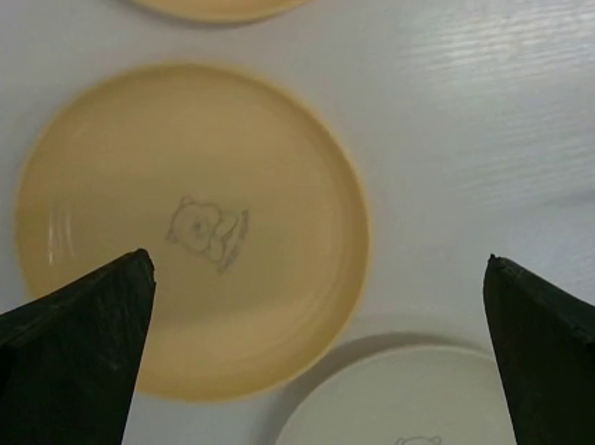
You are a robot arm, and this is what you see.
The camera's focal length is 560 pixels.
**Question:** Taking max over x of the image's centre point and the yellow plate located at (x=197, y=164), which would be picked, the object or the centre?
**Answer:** the centre

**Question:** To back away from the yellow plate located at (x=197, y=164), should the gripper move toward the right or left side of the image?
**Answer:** right

